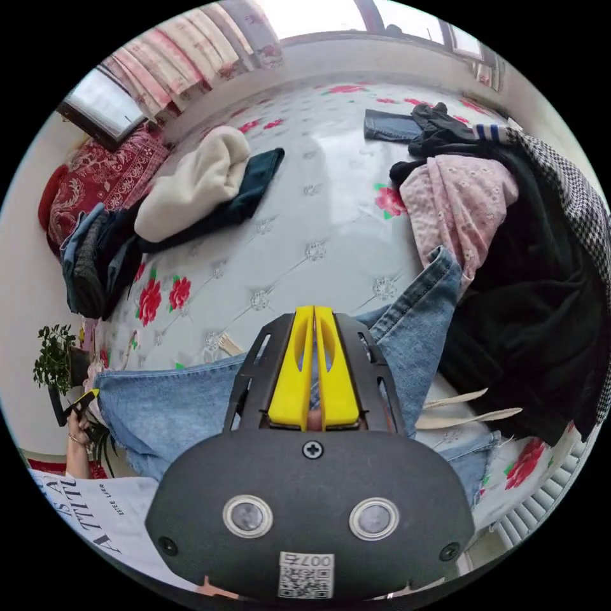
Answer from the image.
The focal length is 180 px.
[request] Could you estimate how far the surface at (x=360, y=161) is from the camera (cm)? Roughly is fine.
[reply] Close to 27 cm.
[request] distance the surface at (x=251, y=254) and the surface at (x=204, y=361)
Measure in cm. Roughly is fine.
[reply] About 20 cm.
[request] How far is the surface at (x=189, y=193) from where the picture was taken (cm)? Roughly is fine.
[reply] The camera is 24 cm from the surface at (x=189, y=193).
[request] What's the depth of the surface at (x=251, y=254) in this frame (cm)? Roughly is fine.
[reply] The surface at (x=251, y=254) sits about 28 cm away.
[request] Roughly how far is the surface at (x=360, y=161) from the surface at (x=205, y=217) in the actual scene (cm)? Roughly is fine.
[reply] roughly 33 cm
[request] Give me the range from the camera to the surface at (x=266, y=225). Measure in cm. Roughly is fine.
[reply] It's about 29 cm away.
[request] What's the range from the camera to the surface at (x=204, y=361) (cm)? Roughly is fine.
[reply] It's 26 cm away.
